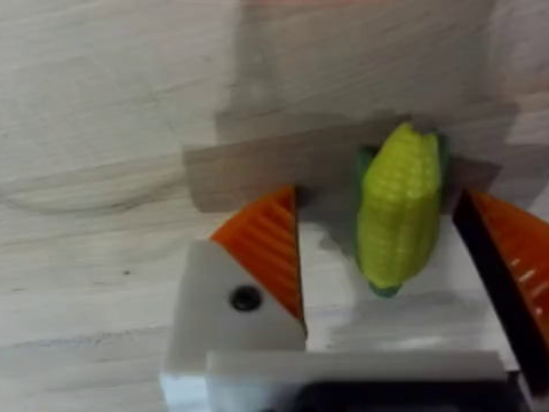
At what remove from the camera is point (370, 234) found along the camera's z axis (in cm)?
18.0

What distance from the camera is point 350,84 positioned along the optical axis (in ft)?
0.497

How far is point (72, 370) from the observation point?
10.11 inches

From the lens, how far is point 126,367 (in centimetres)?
25.6

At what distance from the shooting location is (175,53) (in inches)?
5.62

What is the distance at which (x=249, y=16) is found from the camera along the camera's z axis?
0.448ft

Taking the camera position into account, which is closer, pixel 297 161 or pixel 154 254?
pixel 297 161

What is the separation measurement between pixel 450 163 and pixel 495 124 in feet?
0.072

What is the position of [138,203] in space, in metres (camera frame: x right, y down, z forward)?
(-0.059, -0.001, 0.181)

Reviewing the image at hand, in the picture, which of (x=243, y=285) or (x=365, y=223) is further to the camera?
(x=365, y=223)

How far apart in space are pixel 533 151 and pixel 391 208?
0.200 feet

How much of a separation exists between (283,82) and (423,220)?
0.084m

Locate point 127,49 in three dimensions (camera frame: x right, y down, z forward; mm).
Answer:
(-50, -53, 142)

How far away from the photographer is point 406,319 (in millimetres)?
235

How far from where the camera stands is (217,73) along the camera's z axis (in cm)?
14.8

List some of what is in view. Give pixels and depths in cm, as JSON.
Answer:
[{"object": "vegetable", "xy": [402, 206], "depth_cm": 17.6}]

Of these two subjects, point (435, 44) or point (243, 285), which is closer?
point (243, 285)

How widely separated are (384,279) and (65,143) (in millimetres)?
148
